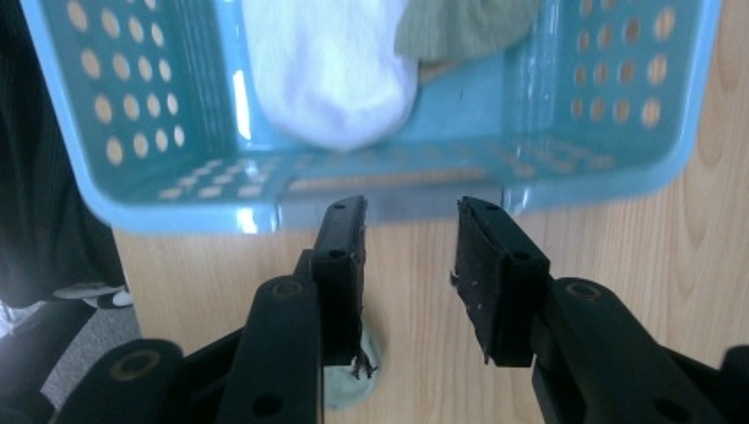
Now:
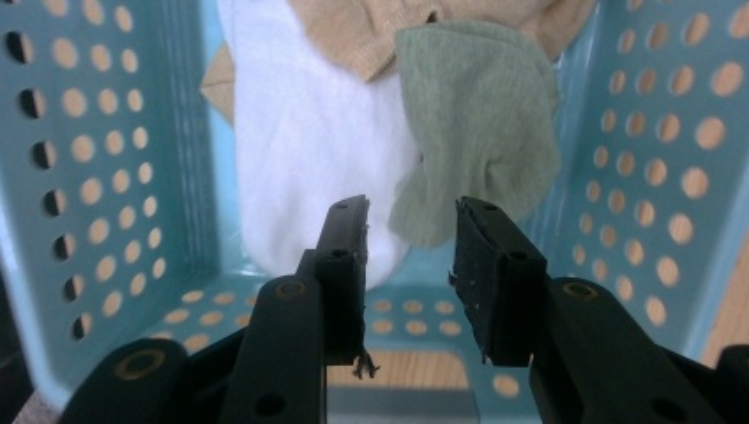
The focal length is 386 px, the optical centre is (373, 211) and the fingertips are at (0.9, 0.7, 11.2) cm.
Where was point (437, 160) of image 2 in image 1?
out of view
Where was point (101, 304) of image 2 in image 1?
[131, 140]
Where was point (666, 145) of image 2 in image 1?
out of view
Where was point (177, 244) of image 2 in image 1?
[193, 118]
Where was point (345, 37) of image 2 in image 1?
out of view
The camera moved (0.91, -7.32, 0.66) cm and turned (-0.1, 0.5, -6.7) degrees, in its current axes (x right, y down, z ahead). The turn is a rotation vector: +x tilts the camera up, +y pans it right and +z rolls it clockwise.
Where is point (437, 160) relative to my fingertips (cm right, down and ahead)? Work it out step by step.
Same point in image 1: out of view, so can't triangulate
Estimated depth ~ 14.3 cm
Right of the camera = (x - centre x) * depth / focal length = (437 - 373) * 14.3 / 386 = 2.4 cm
Down from the camera = (y - centre y) * depth / focal length = (160 - 211) * 14.3 / 386 = -1.9 cm
From the fingertips = (right, down, depth) - fingertips = (2.4, -1.9, 14.3) - (0.9, 0.7, 11.2) = (1.5, -2.6, 3.1) cm
Would the fingertips close on that exact spot? no
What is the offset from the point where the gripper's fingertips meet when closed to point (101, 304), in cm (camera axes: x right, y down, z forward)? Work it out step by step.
Same point in image 1: (131, 140)
Lens distortion: small
With the camera's turn undone = (131, 140) rotated by (0.1, -0.5, 6.7) degrees = (136, 111)
Parallax in y = 111 - 304 = -193 px
Pixels from centre = 111 - 211 = -100 px
Depth = (focal length * move down - pixels from centre * move ahead) / parallax = (386 * (-7.32) - (-100) * 0.66) / (-193) = (-2825.52 - (-66)) / (-193) = -2759.52 / (-193) = 14.3 cm
Right of the camera = (x - centre x) * depth / focal length = (101 - 373) * 14.3 / 386 = -10.1 cm
Down from the camera = (y - centre y) * depth / focal length = (304 - 211) * 14.3 / 386 = 3.4 cm
From the fingertips = (right, down, depth) - fingertips = (-10.1, 3.4, 14.3) - (0.9, 0.7, 11.2) = (-11.0, 2.7, 3.1) cm
Would the fingertips close on that exact spot? no
